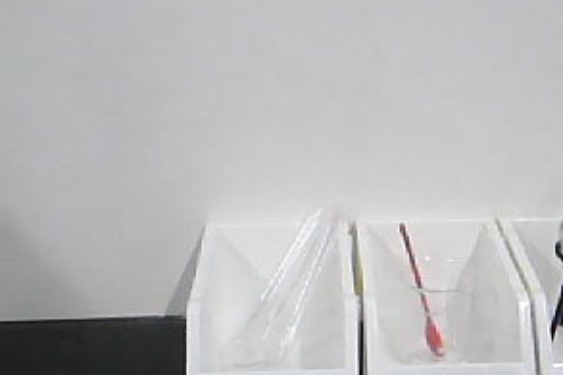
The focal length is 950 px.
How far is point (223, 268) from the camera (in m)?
1.03
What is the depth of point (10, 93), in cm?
96.2
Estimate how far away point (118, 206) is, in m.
1.01
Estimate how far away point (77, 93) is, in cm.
96.2
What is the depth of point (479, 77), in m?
0.98
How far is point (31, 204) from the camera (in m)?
1.01
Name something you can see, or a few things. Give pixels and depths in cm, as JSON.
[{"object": "clear glass tubes", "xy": [281, 281], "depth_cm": 103.0}, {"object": "small beaker in bin", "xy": [437, 312], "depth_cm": 99.4}, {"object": "black metal tripod stand", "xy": [562, 306], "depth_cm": 105.3}, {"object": "red glass dropper", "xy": [433, 331], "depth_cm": 98.5}]
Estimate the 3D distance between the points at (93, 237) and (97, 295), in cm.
7.2
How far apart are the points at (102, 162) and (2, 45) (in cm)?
14.9
